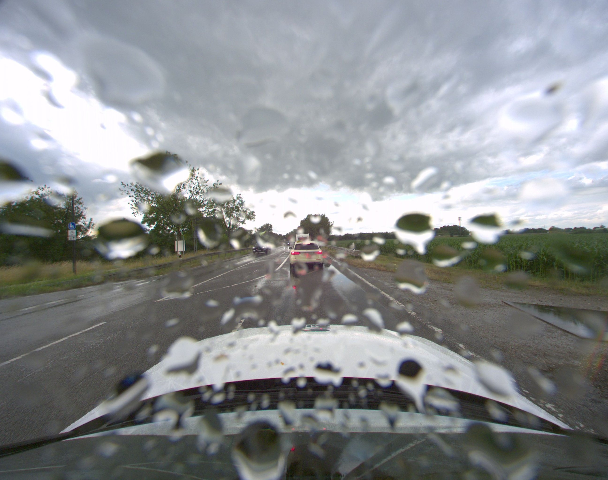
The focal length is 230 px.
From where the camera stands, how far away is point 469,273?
11.7 metres

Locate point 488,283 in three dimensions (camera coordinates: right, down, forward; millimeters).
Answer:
(6906, 1712, 8735)

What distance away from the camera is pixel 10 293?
8209mm

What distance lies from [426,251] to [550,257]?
29.5 feet

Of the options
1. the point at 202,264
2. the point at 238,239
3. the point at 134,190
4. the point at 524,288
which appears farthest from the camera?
the point at 238,239

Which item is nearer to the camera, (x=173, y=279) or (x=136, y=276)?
(x=173, y=279)

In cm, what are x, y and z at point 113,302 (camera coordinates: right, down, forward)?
(-529, 171, 618)

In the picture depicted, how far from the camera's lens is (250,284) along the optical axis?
809 centimetres

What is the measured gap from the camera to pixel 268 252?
30.9 m

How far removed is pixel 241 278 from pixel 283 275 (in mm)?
1754

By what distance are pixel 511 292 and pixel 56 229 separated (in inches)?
1731

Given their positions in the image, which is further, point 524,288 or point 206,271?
point 206,271

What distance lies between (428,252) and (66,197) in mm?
44670

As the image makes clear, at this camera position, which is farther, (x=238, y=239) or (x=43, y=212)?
(x=238, y=239)

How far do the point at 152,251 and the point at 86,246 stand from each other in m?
9.32

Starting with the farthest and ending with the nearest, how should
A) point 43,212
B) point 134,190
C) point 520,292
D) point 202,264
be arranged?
1. point 43,212
2. point 134,190
3. point 202,264
4. point 520,292

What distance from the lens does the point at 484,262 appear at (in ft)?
43.0

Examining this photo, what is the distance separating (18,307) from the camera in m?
6.36

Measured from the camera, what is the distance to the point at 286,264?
13946mm

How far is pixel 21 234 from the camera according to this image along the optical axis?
24.5 metres

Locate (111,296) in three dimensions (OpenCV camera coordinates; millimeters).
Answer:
(-6105, 1761, 7065)

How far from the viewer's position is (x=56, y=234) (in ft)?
93.5

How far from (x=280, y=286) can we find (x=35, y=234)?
34479 mm
